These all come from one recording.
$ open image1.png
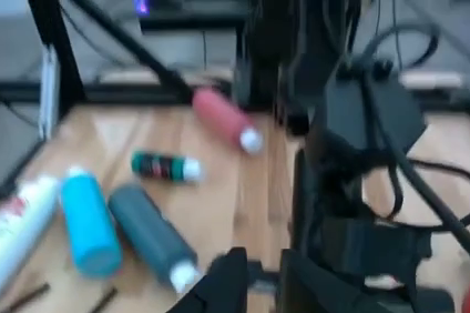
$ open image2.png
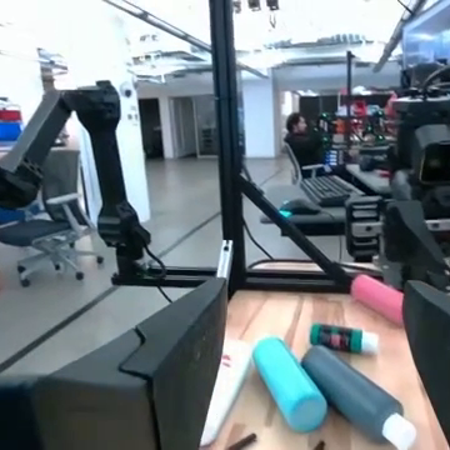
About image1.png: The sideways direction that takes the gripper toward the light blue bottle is left.
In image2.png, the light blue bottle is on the right.
